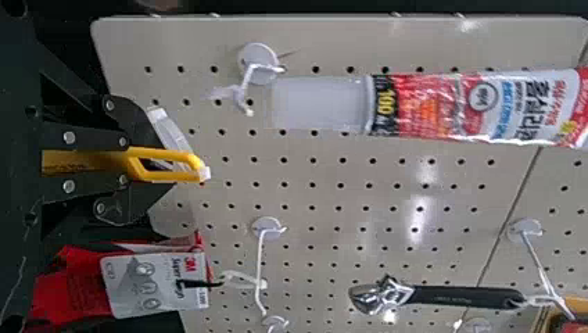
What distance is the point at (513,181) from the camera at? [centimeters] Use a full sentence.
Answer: Relative to the camera, the point at (513,181) sits at a depth of 29.9 centimeters.
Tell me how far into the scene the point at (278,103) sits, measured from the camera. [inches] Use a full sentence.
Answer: From where the picture was taken, the point at (278,103) is about 6.6 inches away.
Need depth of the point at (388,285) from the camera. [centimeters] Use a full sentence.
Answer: The camera is separated from the point at (388,285) by 25.4 centimeters.
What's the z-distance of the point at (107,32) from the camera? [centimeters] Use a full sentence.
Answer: The depth of the point at (107,32) is 24.7 centimeters.
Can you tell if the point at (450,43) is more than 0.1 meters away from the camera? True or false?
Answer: True
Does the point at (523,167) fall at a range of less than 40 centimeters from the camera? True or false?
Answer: True
